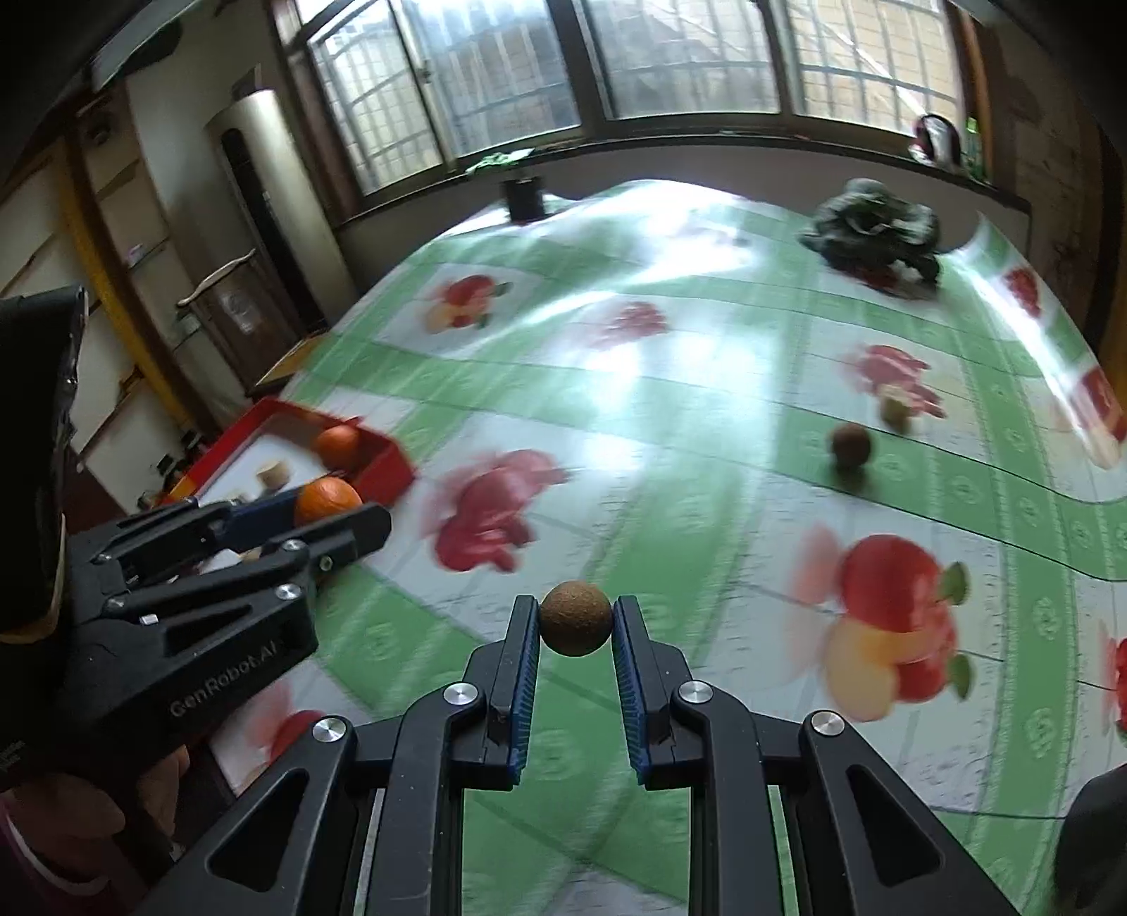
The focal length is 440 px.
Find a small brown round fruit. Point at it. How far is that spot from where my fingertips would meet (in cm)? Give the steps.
Where the fingertips would meet: at (571, 620), depth ~ 12.9 cm
Small brown round fruit: at (575, 617), depth ~ 11.2 cm
Forward = object depth - fingertip depth = 11.2 - 12.9 = -1.7 cm
Right of the fingertips ~ 0.1 cm
Down from the fingertips ~ -0.6 cm
Total distance = sqrt(forward**2 + right**2 + down**2) = sqrt((-1.7)**2 + 0.1**2 + (-0.6)**2) = 1.8 cm
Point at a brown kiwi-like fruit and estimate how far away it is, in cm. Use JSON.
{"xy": [851, 446], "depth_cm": 18.4}
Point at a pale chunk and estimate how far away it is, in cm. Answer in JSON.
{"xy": [895, 408], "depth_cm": 20.1}
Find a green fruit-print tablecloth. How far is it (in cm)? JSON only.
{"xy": [670, 394], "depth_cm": 26.3}
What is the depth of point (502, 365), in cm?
33.7
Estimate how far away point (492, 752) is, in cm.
6.7
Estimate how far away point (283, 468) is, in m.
0.288
